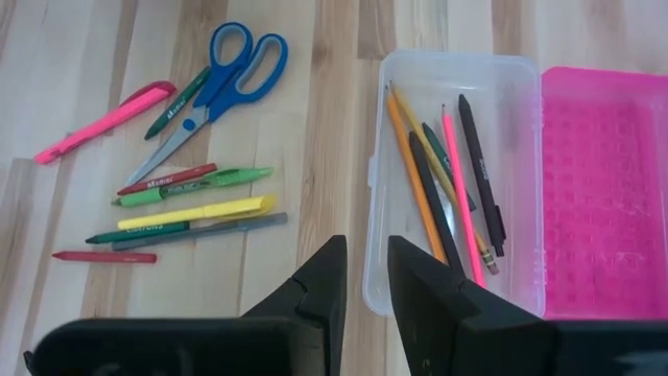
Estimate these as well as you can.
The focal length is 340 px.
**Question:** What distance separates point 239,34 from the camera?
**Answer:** 32.7 cm

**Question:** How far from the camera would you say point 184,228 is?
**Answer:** 28.8 cm

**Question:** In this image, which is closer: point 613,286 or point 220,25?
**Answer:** point 613,286

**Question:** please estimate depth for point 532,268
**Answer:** 25.6 cm

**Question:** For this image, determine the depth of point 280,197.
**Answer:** 29.8 cm

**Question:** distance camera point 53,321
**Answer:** 27.9 cm

